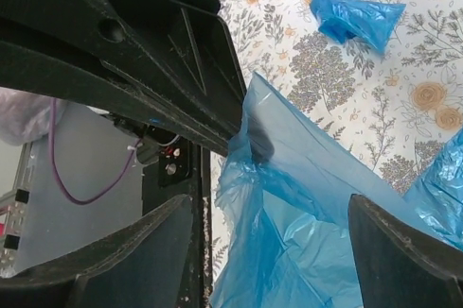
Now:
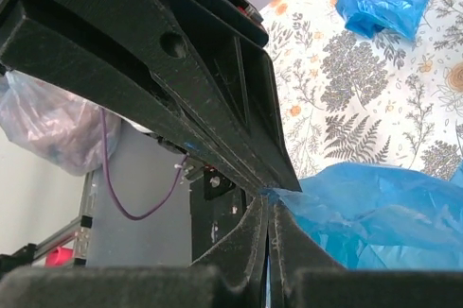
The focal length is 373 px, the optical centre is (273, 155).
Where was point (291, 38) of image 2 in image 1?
[261, 30]
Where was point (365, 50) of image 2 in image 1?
[335, 55]
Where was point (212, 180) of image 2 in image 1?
[168, 167]
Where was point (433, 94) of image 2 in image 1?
[396, 109]
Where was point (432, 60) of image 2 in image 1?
[398, 76]
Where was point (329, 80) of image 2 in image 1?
[296, 80]
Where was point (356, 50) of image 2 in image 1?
[326, 53]
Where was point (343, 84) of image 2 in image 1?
[310, 86]
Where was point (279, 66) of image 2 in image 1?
[247, 58]
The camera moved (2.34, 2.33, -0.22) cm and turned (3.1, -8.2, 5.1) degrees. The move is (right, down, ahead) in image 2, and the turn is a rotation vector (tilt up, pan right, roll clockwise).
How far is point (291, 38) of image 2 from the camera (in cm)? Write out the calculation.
Match in image 1: (261, 30)
Lens distortion: small
Corrected for the turn = (261, 30) rotated by (-3.1, 8.2, -5.1) degrees = (304, 51)
Shift in x = 304 - 291 = 13 px
Pixels from centre = 304 - 273 = 31 px
Depth = (focal length * move right - pixels from centre * move ahead) / shift = (373 * 2.34 - 31 * (-0.22)) / 13 = (872.82 - (-6.82)) / 13 = 879.64 / 13 = 67.7 cm
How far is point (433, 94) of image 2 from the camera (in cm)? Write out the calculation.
Match in image 1: (396, 109)
Lens distortion: small
Corrected for the turn = (396, 109) rotated by (-3.1, 8.2, -5.1) degrees = (453, 113)
Shift in x = 453 - 433 = 20 px
Pixels from centre = 453 - 273 = 180 px
Depth = (focal length * move right - pixels from centre * move ahead) / shift = (373 * 2.34 - 180 * (-0.22)) / 20 = (872.82 - (-39.6)) / 20 = 912.42 / 20 = 45.6 cm
